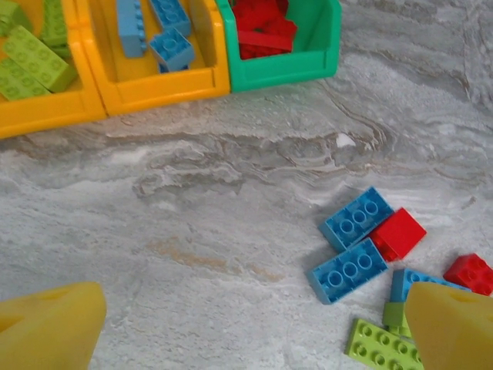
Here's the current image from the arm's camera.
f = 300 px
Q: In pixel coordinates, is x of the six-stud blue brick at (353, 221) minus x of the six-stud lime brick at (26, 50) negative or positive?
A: positive
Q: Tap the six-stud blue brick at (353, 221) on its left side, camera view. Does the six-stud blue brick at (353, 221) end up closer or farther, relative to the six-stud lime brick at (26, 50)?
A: farther
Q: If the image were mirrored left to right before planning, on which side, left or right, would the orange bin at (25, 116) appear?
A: right
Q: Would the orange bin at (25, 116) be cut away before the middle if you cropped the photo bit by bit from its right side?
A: no
